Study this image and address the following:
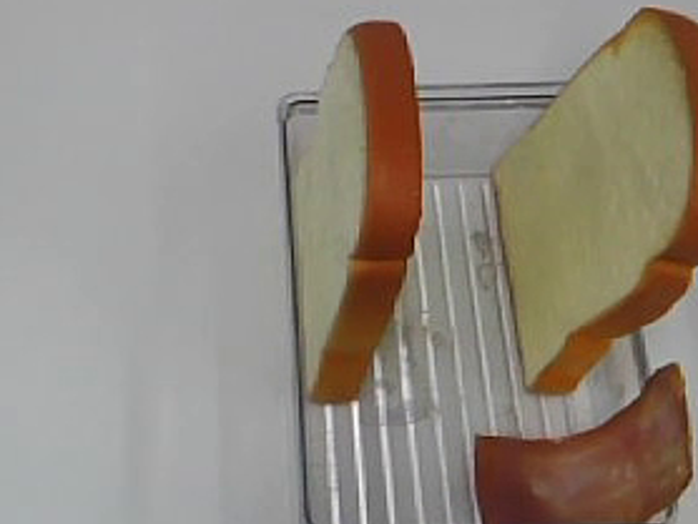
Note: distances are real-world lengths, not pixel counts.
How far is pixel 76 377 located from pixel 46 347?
1.9 cm

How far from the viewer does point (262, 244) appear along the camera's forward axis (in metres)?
0.540

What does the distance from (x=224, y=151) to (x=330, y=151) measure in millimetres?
116

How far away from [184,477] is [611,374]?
17.6 centimetres

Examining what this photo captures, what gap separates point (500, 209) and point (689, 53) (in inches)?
5.46

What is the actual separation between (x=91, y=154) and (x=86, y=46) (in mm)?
61

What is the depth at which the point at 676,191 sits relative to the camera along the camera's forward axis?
0.425m

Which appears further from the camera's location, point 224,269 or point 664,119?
point 224,269

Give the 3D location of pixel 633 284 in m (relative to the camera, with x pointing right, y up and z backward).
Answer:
(0.099, -0.008, -0.443)

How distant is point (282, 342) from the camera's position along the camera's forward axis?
0.518 meters

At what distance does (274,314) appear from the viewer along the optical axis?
523mm

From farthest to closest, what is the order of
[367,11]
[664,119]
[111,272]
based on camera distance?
[367,11], [111,272], [664,119]

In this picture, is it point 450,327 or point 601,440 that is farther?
point 450,327

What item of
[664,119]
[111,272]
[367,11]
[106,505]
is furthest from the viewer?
[367,11]

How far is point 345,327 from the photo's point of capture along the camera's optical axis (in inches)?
17.67

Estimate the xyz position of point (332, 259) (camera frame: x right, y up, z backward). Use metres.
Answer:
(-0.006, 0.001, -0.449)

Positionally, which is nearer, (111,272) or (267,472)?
(267,472)

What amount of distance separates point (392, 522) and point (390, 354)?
0.073 meters

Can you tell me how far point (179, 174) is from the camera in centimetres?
55.4

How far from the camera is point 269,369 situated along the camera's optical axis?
51.1cm

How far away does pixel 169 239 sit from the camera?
0.537m

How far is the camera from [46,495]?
18.64 inches

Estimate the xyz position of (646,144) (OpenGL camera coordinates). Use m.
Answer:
(0.103, 0.041, -0.445)
